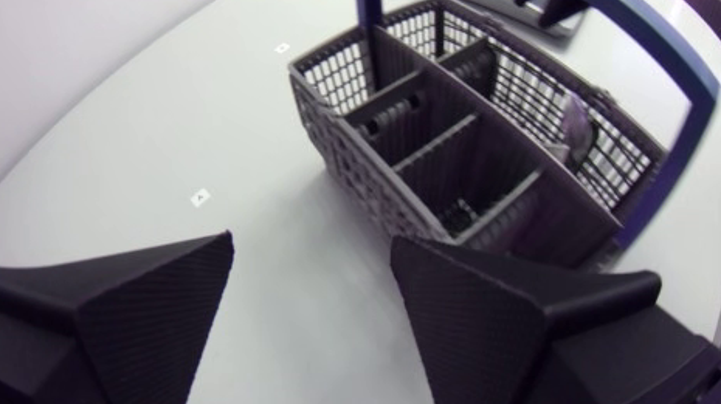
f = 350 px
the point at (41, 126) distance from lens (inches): 16
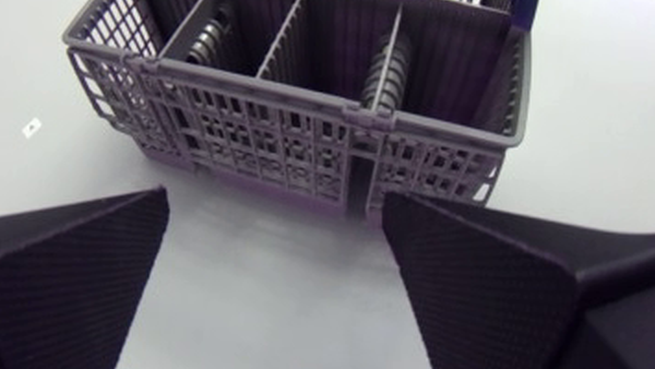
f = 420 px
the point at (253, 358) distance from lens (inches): 9
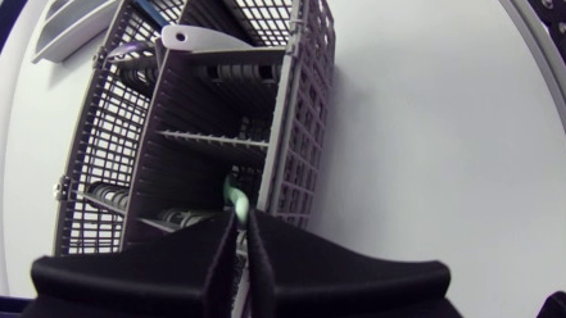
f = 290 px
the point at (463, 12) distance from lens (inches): 9
